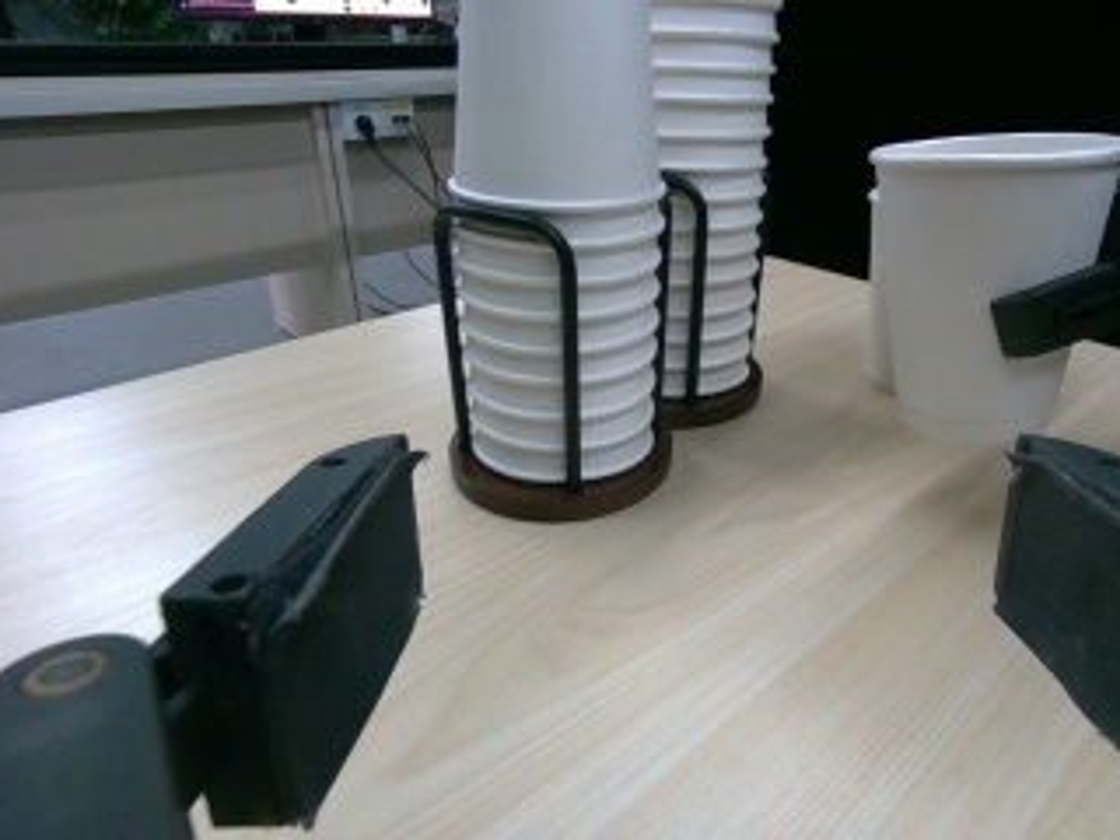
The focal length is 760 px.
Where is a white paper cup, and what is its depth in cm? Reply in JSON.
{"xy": [558, 148], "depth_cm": 26.2}
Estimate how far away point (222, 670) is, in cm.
6.4
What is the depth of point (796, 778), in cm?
21.3
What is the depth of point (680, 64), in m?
0.305
